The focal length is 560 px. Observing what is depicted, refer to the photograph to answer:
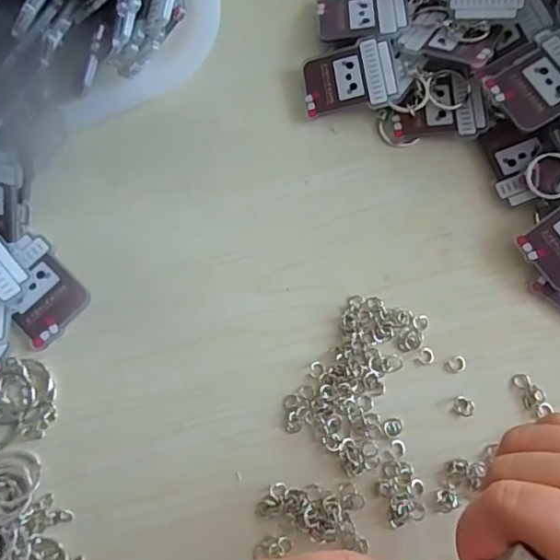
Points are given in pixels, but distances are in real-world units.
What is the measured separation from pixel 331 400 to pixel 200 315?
78 millimetres

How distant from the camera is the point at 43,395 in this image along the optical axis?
283 mm

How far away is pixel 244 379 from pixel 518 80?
20.6cm

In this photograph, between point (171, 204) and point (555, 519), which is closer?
point (555, 519)

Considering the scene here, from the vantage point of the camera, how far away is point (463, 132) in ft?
0.99

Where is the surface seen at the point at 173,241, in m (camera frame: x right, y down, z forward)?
(-0.055, -0.020, 0.295)

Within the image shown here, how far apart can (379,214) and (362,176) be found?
23 mm

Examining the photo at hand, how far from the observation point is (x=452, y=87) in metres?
0.31

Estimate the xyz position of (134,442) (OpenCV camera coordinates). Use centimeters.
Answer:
(-7.0, 7.8, 28.0)

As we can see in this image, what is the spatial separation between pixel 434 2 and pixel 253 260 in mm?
184

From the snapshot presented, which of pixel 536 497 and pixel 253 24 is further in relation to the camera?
pixel 253 24

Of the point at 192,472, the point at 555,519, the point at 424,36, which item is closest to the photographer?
the point at 555,519

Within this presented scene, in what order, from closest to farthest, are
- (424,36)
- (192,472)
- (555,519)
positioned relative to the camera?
1. (555,519)
2. (192,472)
3. (424,36)

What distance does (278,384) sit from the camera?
0.925ft

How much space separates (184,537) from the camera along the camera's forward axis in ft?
0.88

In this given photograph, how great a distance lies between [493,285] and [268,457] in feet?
0.47

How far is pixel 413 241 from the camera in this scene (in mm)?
297

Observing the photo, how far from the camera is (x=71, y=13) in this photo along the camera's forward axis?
258mm

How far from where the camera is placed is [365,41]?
1.012ft

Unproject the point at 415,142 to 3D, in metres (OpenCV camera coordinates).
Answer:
(0.077, -0.078, 0.312)

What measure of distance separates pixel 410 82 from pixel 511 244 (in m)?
0.10

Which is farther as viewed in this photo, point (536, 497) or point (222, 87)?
point (222, 87)

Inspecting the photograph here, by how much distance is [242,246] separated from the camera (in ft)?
0.97
